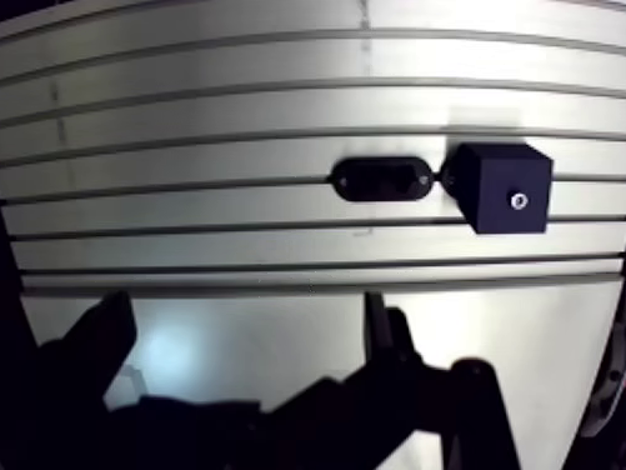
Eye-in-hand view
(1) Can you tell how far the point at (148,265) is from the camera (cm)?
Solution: I'd say 54.6 cm.
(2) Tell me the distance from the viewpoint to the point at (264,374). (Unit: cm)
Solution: 58.7 cm, roughly.
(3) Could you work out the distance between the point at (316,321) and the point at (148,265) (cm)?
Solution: Around 21.1 cm.
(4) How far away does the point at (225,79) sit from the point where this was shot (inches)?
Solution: About 18.1 in from the camera.
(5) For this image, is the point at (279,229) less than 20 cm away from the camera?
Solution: Nope
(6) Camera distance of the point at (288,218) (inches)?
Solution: It's roughly 20.3 in from the lens.
